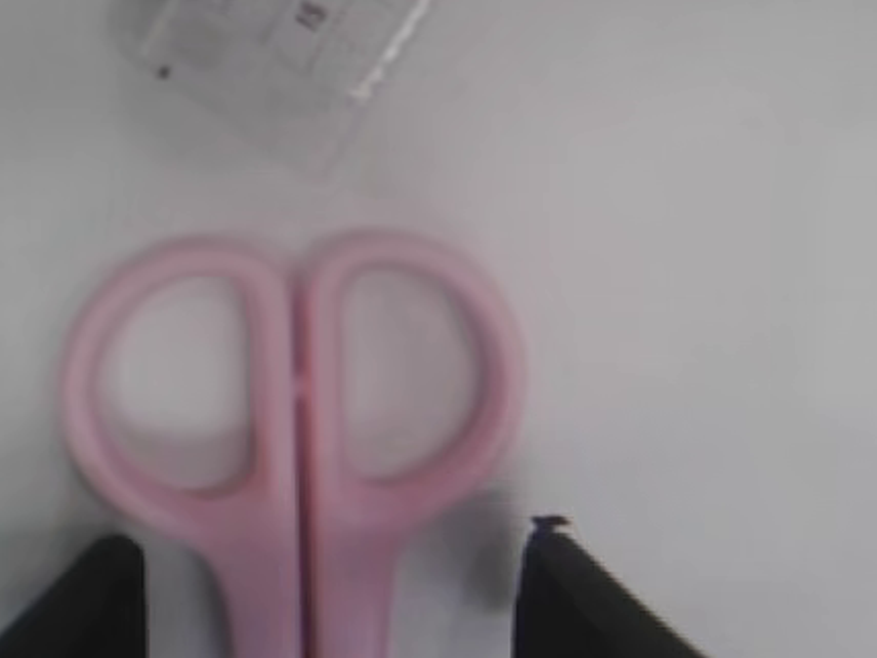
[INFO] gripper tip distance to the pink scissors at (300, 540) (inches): 0.4
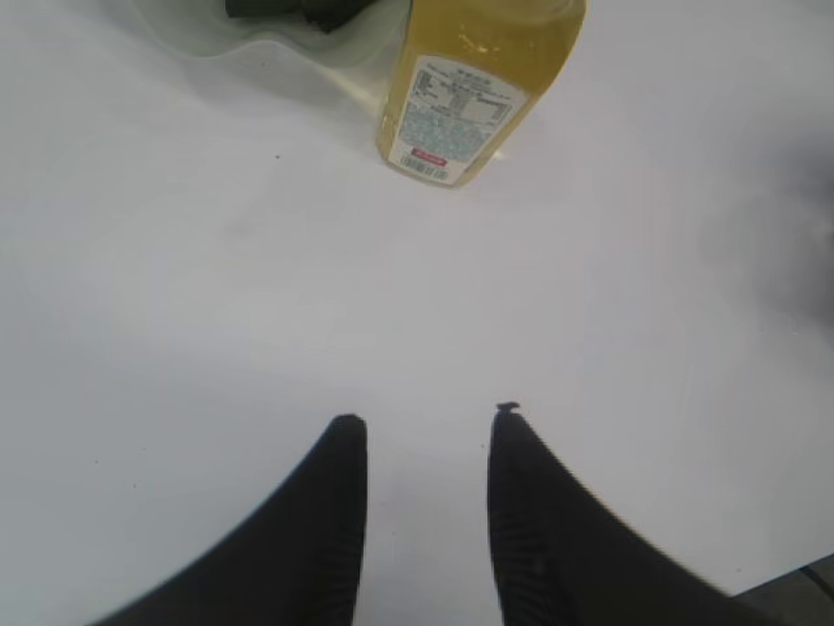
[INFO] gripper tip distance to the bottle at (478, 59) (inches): 6.0
